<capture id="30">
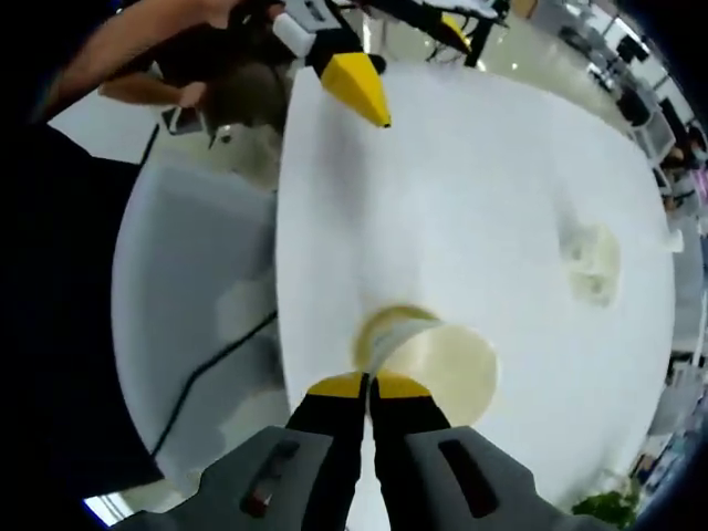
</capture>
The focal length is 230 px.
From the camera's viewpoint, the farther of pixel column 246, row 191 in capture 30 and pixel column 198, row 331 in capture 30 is pixel column 246, row 191 in capture 30.
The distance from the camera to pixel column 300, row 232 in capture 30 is 263 mm.
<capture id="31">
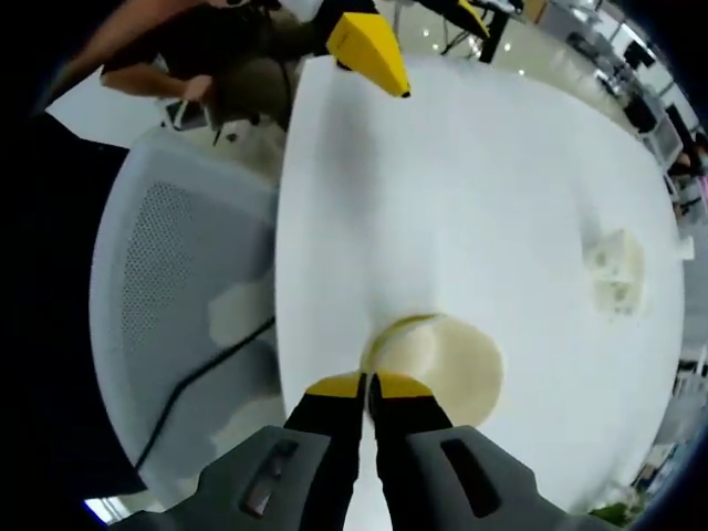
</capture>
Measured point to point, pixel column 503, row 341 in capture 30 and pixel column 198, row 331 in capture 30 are 347 mm apart.
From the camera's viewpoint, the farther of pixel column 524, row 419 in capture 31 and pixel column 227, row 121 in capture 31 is pixel column 227, row 121 in capture 31.
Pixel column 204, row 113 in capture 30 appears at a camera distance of 489 mm.
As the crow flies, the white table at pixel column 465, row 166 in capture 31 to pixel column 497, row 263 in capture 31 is 116 mm.
